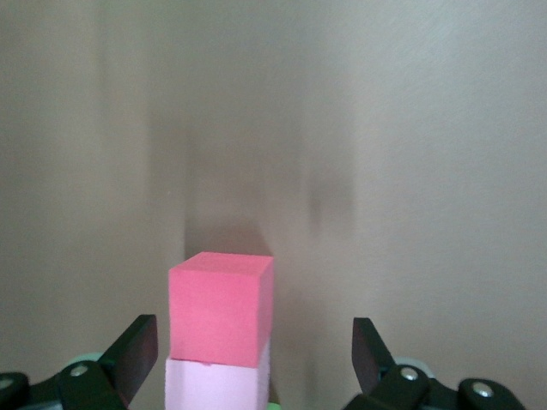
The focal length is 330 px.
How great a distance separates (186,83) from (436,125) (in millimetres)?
196

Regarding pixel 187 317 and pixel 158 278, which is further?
pixel 158 278

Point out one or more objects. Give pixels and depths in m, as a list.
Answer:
- pink block [219,385]: 0.212 m
- crimson block [221,308]: 0.206 m

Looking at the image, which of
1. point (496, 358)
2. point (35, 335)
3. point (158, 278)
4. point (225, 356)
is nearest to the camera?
point (225, 356)

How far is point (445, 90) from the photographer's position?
234mm

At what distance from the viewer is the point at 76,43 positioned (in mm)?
294

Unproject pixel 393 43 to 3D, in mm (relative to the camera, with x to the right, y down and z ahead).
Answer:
(87, -117, 240)

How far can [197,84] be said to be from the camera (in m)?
0.272

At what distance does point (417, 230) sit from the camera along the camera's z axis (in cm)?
24.0

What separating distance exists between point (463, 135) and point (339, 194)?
0.312 ft

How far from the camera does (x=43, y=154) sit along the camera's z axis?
0.303 meters

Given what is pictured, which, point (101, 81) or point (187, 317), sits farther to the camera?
point (101, 81)

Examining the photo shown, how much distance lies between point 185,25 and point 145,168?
123 mm

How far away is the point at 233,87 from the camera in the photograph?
266 millimetres

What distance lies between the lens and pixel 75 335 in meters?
0.303

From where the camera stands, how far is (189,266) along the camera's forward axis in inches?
8.71

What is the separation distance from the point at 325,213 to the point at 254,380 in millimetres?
125

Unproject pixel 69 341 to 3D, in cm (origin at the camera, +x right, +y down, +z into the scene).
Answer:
(-18.9, 12.6, 30.5)
